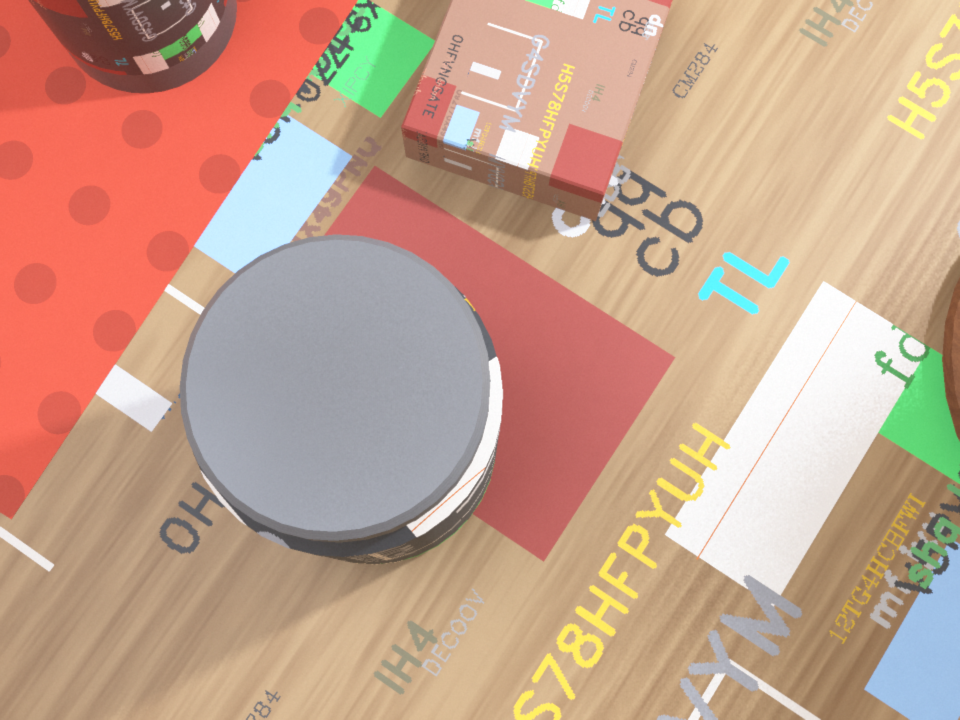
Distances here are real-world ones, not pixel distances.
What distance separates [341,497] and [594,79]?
0.187 m

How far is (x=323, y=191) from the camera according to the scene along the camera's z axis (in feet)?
1.321

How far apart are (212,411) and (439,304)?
0.060 metres

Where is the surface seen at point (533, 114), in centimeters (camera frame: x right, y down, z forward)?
(1.8, -8.3, 37.8)

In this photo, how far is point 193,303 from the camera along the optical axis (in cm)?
39.4

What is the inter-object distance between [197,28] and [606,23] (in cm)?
14.0

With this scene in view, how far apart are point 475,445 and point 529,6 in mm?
185

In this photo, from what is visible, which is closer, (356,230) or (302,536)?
(302,536)

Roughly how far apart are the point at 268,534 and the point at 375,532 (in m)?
0.033

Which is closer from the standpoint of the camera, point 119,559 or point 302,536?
point 302,536

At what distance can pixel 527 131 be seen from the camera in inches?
14.84

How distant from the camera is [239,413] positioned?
0.268 metres

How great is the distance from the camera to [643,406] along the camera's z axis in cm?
38.7

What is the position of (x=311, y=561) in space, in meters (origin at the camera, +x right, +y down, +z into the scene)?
(-0.056, 0.067, 0.377)

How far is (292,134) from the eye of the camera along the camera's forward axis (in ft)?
1.335

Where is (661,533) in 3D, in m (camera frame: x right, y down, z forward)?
(0.061, 0.058, 0.379)

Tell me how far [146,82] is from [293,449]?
0.641ft

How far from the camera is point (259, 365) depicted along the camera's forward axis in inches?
10.65

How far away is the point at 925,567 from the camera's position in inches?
14.83

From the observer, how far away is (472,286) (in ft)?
1.298
